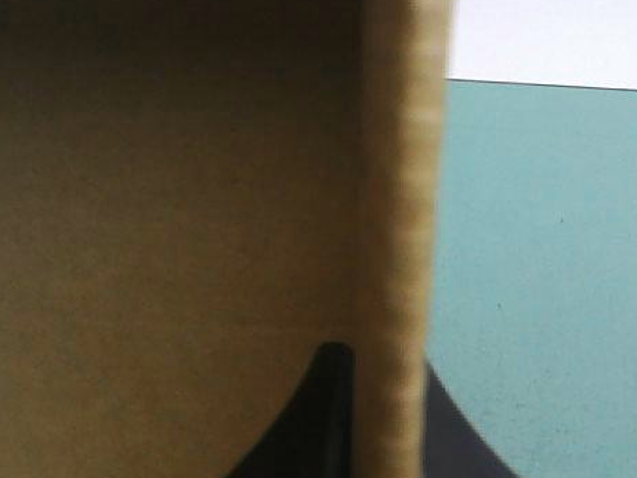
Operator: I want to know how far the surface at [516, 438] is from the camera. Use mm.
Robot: around 418 mm
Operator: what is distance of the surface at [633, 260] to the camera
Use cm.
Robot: around 47.6 cm
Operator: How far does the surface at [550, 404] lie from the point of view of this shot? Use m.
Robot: around 0.428 m
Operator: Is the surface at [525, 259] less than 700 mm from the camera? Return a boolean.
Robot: true
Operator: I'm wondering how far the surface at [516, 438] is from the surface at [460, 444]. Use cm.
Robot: around 36.1 cm
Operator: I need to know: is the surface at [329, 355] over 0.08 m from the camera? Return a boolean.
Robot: true
